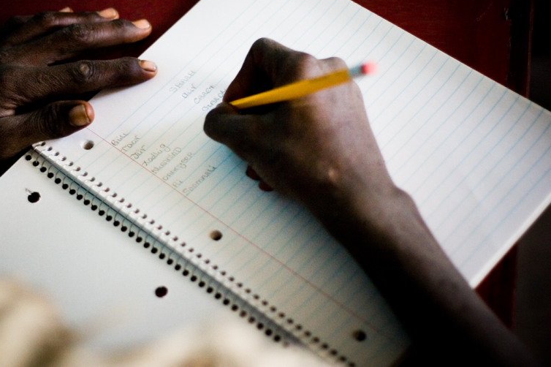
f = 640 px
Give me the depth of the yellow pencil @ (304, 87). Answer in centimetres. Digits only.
41.5
